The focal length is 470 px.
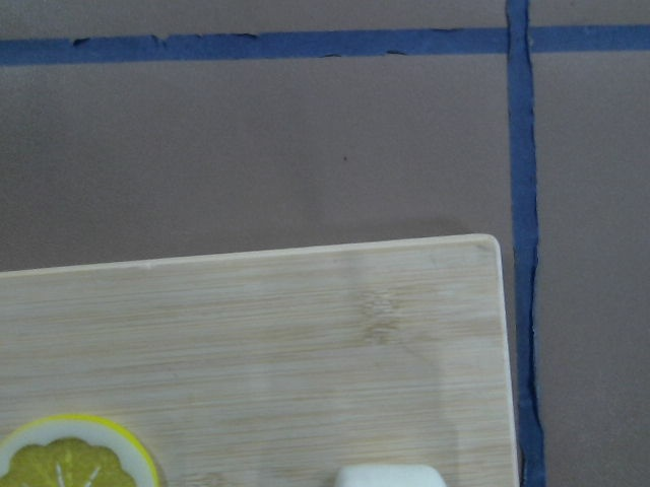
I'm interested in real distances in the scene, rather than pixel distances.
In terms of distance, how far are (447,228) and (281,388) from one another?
8.2 cm

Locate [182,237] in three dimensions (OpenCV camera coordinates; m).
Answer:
(-0.052, -0.003, 0.173)

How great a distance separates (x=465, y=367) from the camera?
161 millimetres

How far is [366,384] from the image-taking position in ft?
0.524

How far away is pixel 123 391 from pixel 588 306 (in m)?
0.168

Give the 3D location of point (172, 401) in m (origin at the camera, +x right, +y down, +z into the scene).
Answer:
(-0.051, 0.052, 0.158)

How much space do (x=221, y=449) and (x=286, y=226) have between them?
0.080 m

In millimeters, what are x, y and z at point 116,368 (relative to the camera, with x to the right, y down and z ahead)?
(-70, 41, 158)

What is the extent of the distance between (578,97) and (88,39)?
18.3 cm

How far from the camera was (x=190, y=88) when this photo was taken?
0.174 m

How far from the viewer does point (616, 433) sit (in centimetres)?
17.5

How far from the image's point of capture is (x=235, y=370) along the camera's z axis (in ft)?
0.521

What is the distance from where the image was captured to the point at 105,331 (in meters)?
0.158

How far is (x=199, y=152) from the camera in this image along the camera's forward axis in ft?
0.570

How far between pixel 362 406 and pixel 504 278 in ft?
0.230

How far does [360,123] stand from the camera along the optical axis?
0.175m

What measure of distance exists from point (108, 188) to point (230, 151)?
4.6 cm

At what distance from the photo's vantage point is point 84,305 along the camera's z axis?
0.158 meters
